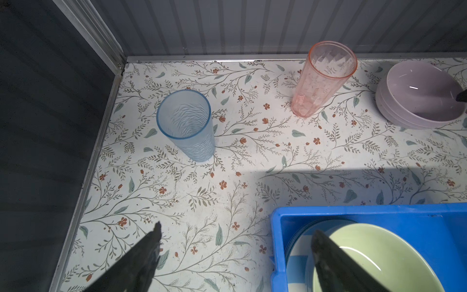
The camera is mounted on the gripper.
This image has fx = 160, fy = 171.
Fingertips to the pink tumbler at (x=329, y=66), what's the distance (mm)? about 366 millimetres
